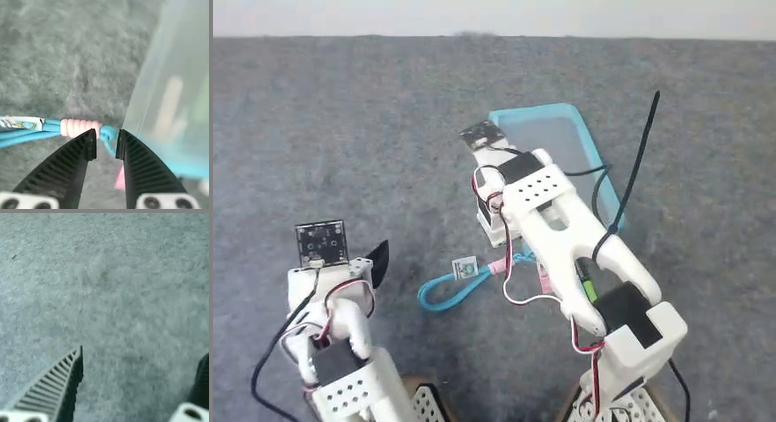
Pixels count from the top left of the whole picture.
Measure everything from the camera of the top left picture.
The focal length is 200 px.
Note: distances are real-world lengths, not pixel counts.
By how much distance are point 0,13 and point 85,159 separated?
4.57 inches

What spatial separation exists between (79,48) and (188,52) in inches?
3.19

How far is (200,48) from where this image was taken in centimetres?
14.2

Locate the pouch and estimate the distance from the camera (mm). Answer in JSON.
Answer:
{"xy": [195, 87], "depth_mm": 152}

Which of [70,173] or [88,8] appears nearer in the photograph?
[70,173]

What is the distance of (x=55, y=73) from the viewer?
153 millimetres

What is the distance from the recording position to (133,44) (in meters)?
0.143

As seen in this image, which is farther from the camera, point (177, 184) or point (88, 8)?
point (88, 8)

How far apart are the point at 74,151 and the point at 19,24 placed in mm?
99

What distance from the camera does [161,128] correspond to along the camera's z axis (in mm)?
166

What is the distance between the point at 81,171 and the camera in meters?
0.106

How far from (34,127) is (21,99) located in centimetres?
2.5

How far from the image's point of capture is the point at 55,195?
0.079 m

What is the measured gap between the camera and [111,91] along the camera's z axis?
15.5 centimetres

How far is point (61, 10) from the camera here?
13.7cm

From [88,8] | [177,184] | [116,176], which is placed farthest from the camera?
[116,176]

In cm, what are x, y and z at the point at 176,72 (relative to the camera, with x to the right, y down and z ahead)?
(5.5, -2.5, 14.9)

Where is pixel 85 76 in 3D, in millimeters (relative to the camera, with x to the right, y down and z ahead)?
(-14, -22, 152)
